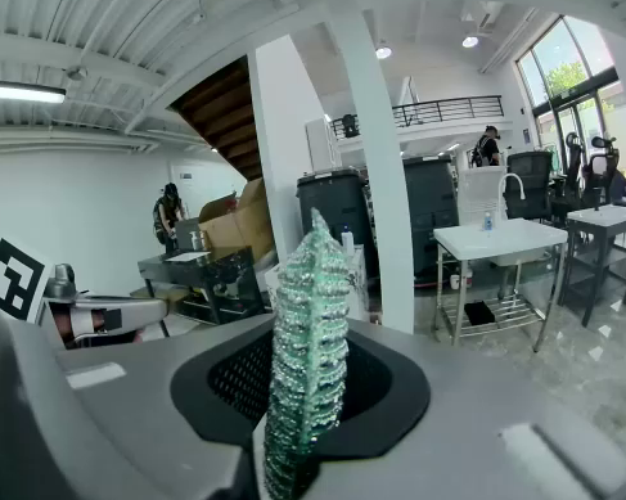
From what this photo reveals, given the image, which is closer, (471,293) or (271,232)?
(471,293)

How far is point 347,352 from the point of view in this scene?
0.084 m

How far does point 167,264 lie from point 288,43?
10.605 feet

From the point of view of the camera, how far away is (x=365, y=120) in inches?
37.27

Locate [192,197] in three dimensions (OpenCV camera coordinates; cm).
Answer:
(-253.7, -104.0, 354.1)

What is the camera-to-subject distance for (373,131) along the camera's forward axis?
95.5cm

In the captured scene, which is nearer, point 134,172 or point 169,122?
point 169,122

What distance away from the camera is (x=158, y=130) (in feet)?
7.074

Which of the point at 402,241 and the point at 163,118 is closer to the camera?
the point at 402,241

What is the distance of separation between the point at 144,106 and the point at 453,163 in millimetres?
3390

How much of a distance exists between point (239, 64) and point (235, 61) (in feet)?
0.240

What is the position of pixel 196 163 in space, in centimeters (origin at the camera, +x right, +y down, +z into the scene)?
(-257.8, -181.7, 356.0)

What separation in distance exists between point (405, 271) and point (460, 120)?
5968 millimetres

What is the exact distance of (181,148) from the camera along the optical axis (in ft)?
10.462

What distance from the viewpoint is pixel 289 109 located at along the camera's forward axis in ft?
5.981

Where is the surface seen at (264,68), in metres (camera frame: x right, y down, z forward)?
(-0.464, -1.689, 1.317)

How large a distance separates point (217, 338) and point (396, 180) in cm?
114.3

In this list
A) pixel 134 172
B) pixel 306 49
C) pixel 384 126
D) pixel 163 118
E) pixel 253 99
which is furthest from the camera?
pixel 306 49

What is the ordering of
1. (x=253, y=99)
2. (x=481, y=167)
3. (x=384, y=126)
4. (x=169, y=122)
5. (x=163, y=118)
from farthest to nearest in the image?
(x=169, y=122) → (x=163, y=118) → (x=253, y=99) → (x=481, y=167) → (x=384, y=126)

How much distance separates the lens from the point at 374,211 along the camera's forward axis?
3.600 ft

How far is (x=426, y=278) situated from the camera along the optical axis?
1369mm

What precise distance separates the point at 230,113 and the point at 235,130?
0.296 m

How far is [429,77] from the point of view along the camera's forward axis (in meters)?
3.728
